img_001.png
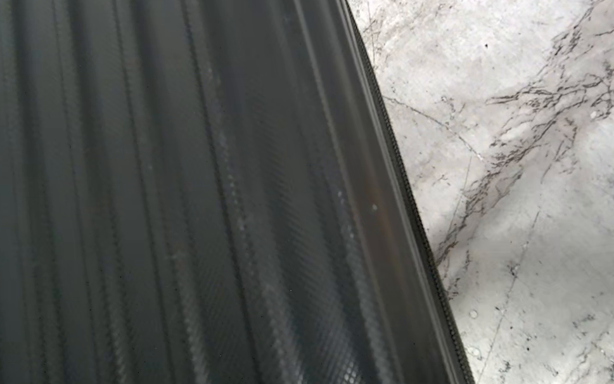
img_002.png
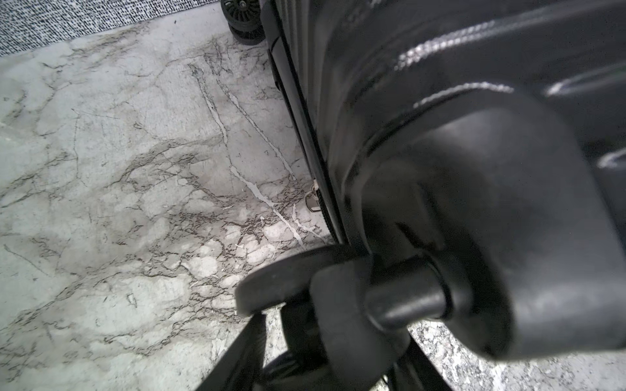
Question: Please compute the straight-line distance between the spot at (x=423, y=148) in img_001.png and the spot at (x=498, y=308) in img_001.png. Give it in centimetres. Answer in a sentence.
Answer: It comes to 10.4 cm.

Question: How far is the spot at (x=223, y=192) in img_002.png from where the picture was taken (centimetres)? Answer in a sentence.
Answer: The depth is 26.2 cm.

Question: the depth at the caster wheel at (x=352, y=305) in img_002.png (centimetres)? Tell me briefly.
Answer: Close to 5.8 cm.

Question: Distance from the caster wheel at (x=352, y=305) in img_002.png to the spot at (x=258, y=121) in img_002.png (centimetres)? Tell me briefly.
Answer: About 26.6 cm, straight-line.

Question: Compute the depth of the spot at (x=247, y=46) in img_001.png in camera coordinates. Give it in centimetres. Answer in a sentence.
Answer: Its depth is about 10.9 cm.

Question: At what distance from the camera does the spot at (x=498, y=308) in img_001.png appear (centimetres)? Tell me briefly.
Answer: Roughly 26.5 cm.

